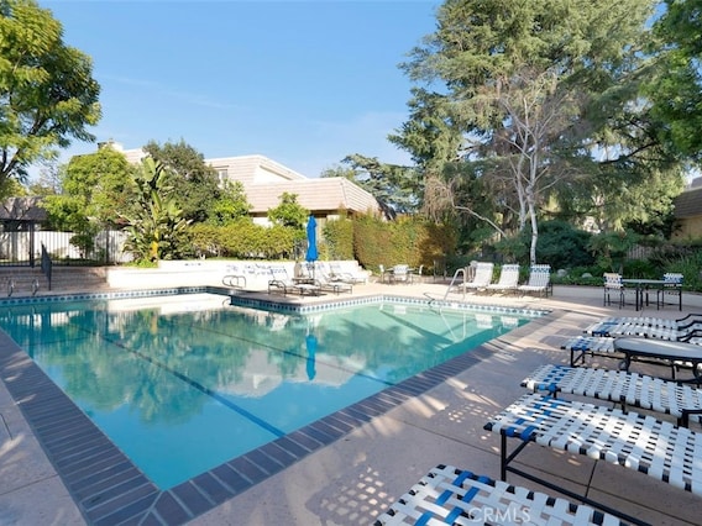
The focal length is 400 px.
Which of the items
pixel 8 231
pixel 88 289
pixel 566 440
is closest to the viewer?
pixel 566 440

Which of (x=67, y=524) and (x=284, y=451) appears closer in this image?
(x=67, y=524)

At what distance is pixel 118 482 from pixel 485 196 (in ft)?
63.1

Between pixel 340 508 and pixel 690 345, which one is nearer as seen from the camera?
pixel 340 508

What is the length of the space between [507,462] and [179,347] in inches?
253

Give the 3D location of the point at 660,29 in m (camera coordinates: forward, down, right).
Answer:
(9.90, -6.02, 7.96)

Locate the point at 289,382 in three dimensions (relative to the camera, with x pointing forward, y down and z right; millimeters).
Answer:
(5541, 1651, -841)

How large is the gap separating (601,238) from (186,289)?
1478 cm

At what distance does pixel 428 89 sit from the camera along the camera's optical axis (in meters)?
20.9

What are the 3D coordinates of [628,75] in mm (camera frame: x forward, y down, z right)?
(16596, -8048, 11927)

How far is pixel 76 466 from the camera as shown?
2.79 meters

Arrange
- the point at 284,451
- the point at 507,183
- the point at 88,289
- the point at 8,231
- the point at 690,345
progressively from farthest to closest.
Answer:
the point at 8,231 → the point at 507,183 → the point at 88,289 → the point at 690,345 → the point at 284,451

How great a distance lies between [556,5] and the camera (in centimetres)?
1789

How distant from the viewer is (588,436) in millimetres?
2147

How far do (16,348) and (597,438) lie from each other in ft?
23.9

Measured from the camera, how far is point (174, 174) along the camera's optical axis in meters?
23.0

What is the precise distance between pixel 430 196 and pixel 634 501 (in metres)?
16.8

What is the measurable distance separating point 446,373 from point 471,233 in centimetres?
1624

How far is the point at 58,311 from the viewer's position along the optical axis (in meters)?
10.8

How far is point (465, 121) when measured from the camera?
19.3 metres

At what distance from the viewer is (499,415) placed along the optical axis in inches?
98.4

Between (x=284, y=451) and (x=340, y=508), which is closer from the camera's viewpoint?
(x=340, y=508)

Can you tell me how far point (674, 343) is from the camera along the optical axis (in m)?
3.92
